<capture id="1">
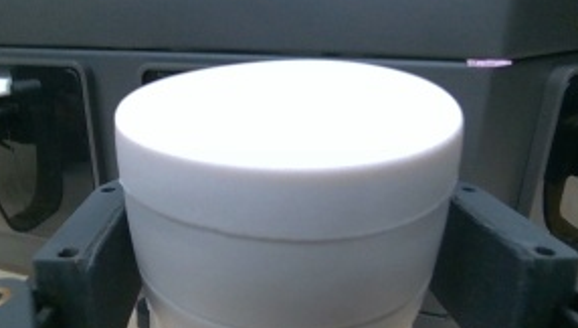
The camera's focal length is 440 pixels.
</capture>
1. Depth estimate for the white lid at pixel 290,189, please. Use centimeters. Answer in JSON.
{"value_cm": 5.7}
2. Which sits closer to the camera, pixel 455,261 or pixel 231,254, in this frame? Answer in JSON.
{"value": "pixel 231,254"}
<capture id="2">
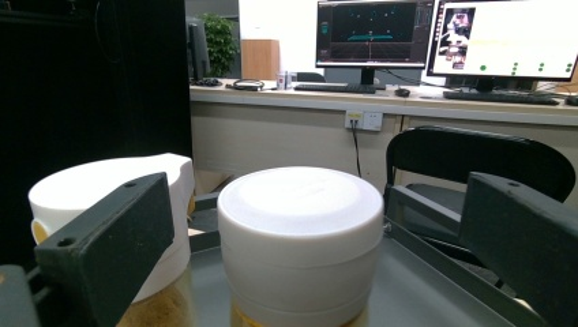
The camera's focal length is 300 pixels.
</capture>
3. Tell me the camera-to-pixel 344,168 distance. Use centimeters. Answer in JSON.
{"value_cm": 157.4}
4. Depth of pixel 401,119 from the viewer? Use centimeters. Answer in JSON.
{"value_cm": 141.0}
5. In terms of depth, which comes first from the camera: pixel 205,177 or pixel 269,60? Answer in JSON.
{"value": "pixel 205,177"}
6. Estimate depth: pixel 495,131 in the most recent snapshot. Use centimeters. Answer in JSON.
{"value_cm": 131.5}
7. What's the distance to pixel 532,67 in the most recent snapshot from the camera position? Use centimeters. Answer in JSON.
{"value_cm": 139.1}
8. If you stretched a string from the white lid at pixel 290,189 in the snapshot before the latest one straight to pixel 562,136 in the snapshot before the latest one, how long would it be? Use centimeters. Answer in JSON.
{"value_cm": 14.9}
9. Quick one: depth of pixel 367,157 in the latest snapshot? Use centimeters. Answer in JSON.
{"value_cm": 151.3}
